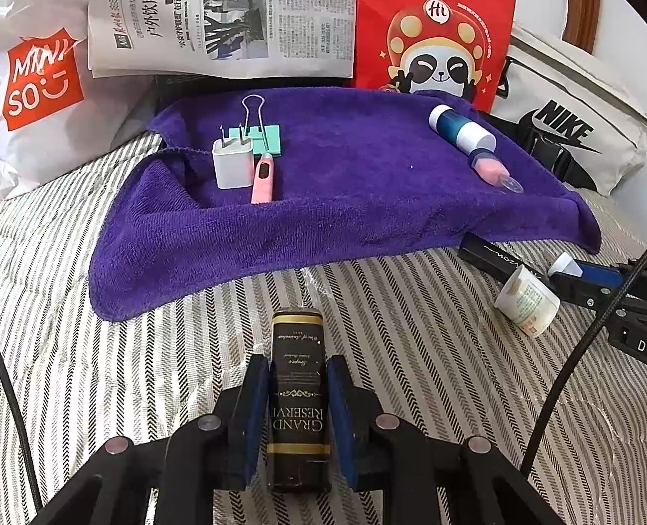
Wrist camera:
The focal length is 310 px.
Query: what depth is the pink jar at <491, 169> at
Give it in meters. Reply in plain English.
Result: The range from the camera to the pink jar at <491, 169> is 0.240m.
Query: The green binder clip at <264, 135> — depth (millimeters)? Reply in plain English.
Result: The distance from the camera to the green binder clip at <264, 135> is 227mm.
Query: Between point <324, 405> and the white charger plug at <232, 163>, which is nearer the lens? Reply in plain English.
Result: Between the white charger plug at <232, 163> and point <324, 405>, the one closer to the camera is point <324, 405>.
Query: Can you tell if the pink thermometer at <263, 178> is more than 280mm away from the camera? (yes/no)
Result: No.
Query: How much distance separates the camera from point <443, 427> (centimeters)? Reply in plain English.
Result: In camera coordinates, point <443, 427> has a depth of 11.0cm.
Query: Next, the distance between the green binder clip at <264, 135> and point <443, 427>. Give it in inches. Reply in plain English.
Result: The estimated distance from point <443, 427> to the green binder clip at <264, 135> is 9.0in.
